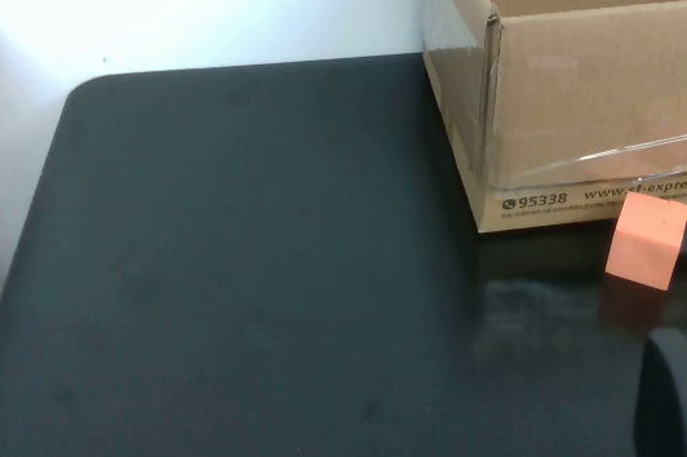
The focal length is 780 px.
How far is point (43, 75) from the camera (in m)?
0.61
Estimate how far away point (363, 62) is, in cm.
62.6
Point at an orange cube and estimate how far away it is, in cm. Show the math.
Location: (647, 242)
Edges: (635, 282), (659, 199)
Size in pixels = √((659 − 635)² + (282 − 199)²) = 86 px
Real size ≈ 4.9 cm
Distance from the camera = focal length × real size / size in pixels = 780 × 4.9 / 86 = 44.4 cm
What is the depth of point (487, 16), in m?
0.38
